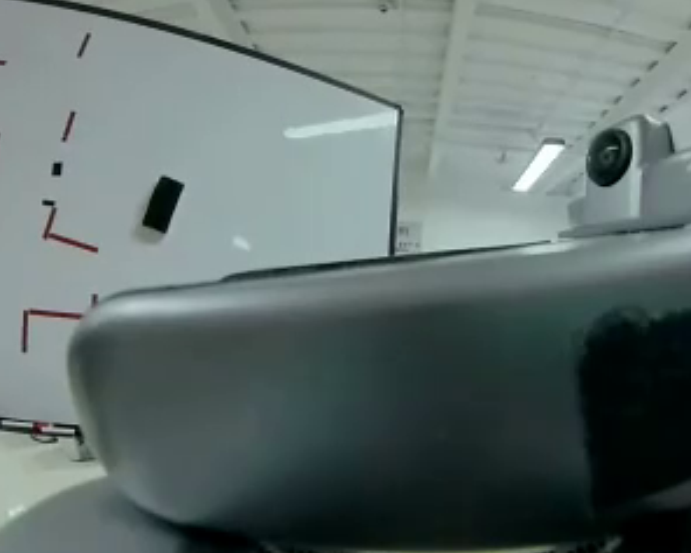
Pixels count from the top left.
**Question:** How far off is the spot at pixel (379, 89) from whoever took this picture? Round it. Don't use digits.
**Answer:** two hundred ninety centimetres

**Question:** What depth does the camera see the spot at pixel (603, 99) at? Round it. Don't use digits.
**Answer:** two hundred thirty-three centimetres

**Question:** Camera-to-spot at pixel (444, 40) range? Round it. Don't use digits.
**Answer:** two hundred fourteen centimetres

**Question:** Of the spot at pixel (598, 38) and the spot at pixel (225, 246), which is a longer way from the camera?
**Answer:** the spot at pixel (598, 38)

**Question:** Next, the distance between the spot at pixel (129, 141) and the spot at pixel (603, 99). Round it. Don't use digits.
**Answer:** three hundred forty centimetres

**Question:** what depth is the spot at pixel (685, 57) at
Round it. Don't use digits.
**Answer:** one hundred forty-four centimetres

